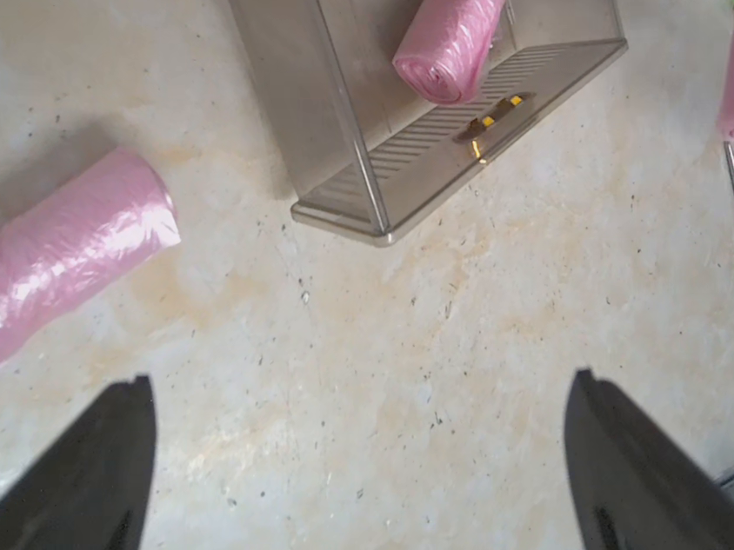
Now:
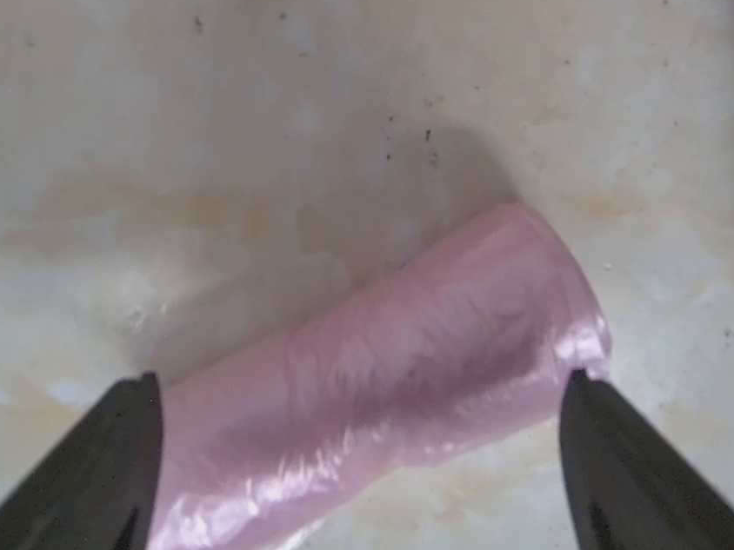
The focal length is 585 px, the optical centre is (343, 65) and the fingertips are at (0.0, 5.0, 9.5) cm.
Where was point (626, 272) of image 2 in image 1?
[195, 194]
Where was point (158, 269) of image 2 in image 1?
out of view
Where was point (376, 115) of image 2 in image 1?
[19, 107]
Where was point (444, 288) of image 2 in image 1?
[75, 196]
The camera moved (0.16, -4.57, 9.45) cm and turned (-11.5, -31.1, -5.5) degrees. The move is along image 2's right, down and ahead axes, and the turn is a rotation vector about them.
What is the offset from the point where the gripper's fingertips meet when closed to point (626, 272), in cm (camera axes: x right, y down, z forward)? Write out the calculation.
Match in image 1: (195, 194)
Lens distortion: small
Corrected for the turn = (195, 194) rotated by (11.5, 31.1, 5.5) degrees = (515, 74)
Shift in y = 74 - 272 = -198 px
Pixels from centre = 74 - 65 = 9 px
Depth = (focal length · move down - pixels from centre · move ahead) / shift = (585 · (-4.57) - 9 · 9.45) / (-198) = (-2673.45 - 85.05) / (-198) = -2758.5 / (-198) = 13.9 cm
Right of the camera ≈ 6.7 cm
Down from the camera ≈ 4.6 cm
Offset = (right, down, depth) - fingertips = (6.7, 4.6, 13.9) - (0.0, 5.0, 9.5) = (6.7, -0.4, 4.4) cm
Between the fingers? no
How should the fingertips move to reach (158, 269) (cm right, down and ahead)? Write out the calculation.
Match in image 1: out of view, so can't triangulate
Depth ≈ 12.8 cm
Right of the camera ≈ -4.1 cm
Down from the camera ≈ 4.2 cm
Offset = (right, down, depth) - fingertips = (-4.1, 4.2, 12.8) - (0.0, 5.0, 9.5) = (-4.1, -0.8, 3.3) cm
Between the fingers? no
